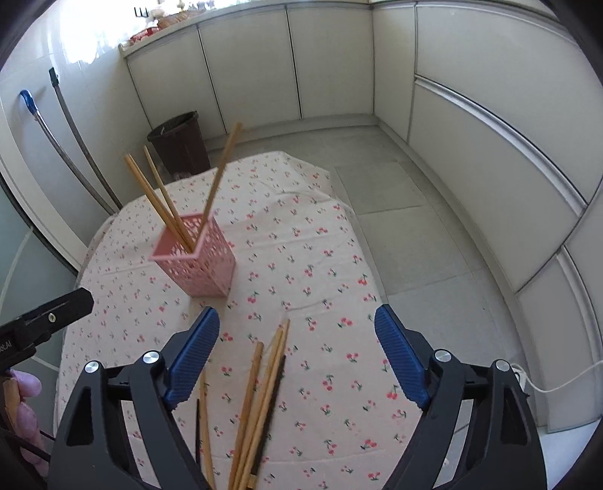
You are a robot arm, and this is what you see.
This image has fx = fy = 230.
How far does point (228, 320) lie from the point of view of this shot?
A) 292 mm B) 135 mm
A
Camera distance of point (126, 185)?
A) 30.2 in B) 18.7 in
A
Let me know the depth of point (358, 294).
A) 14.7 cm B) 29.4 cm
B
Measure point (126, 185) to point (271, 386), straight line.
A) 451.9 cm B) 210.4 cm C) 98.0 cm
C
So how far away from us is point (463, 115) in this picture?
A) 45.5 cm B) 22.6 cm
A
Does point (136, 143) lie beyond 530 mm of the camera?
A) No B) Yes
B
